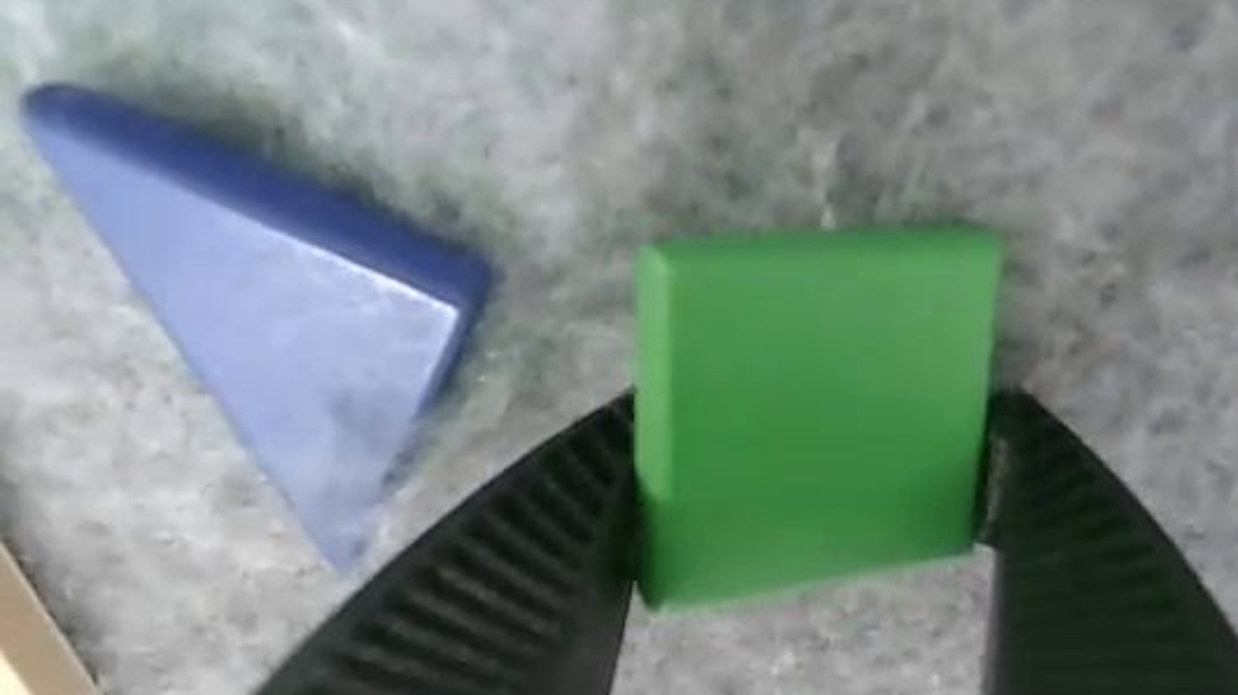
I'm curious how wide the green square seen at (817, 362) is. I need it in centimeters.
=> 3.5 cm
